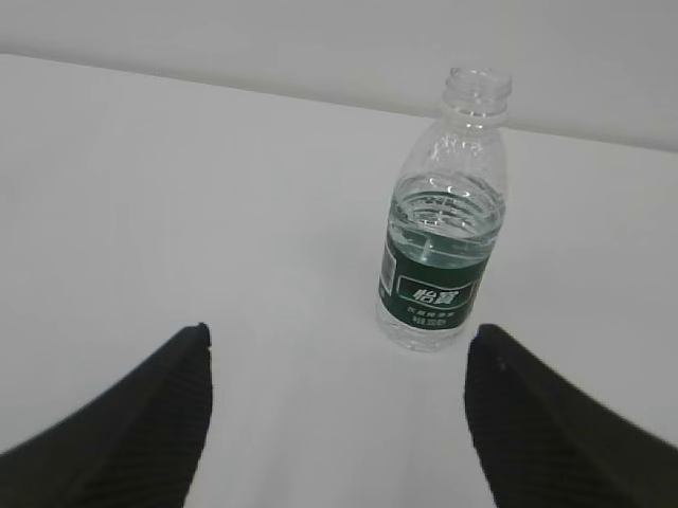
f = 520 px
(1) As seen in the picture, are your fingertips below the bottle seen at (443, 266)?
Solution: yes
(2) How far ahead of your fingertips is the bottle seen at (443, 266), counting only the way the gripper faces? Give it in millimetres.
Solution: 141 mm
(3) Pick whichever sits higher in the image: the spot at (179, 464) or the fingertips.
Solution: the fingertips
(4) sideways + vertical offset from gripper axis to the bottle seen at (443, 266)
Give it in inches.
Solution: 2.3 in to the right; 2.2 in down
